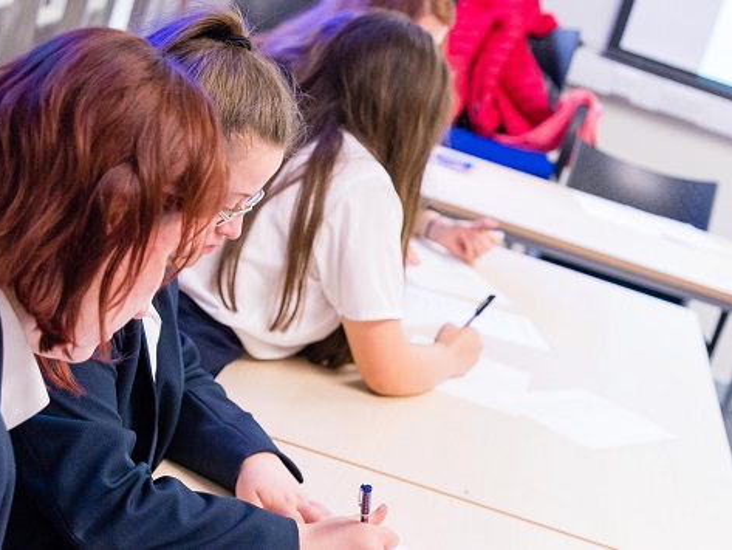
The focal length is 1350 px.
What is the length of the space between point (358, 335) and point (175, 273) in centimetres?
66

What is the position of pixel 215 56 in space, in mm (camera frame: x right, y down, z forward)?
(-151, -221, 1379)

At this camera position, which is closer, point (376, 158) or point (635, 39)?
point (376, 158)

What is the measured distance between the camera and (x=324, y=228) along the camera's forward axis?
6.42 feet

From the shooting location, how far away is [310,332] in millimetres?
2007

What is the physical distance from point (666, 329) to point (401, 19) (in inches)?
39.9

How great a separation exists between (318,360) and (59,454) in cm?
78

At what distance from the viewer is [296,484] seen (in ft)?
5.23

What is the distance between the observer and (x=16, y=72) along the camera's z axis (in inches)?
44.4

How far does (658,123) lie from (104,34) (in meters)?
4.00

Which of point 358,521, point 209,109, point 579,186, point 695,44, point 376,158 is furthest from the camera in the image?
point 695,44

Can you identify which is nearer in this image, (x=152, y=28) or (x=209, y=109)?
(x=209, y=109)

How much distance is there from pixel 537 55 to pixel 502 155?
65 cm

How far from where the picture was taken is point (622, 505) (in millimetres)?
1766

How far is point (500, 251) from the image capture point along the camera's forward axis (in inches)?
121

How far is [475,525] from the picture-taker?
1.60 m

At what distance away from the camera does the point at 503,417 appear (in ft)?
6.51

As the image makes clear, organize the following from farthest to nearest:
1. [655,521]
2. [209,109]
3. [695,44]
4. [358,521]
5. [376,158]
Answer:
1. [695,44]
2. [376,158]
3. [655,521]
4. [358,521]
5. [209,109]

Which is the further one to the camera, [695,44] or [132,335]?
[695,44]

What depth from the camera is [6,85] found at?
1.12 metres

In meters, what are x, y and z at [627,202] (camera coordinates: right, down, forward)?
(0.77, -0.21, 3.90)

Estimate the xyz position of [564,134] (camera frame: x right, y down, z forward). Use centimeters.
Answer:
(65, -47, 442)

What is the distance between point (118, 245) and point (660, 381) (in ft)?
4.83
